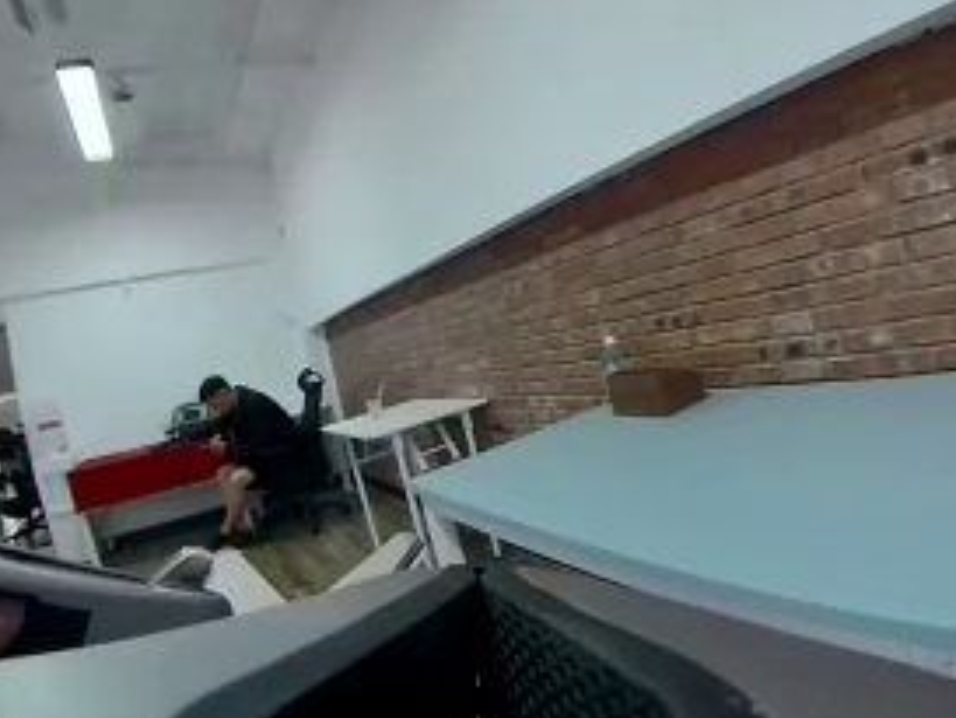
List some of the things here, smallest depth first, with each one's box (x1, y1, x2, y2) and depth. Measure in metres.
brown box: [606, 368, 704, 417], 1.306 m
white table: [322, 399, 487, 557], 2.261 m
red table: [67, 441, 221, 515], 3.215 m
black chair: [263, 368, 354, 532], 3.543 m

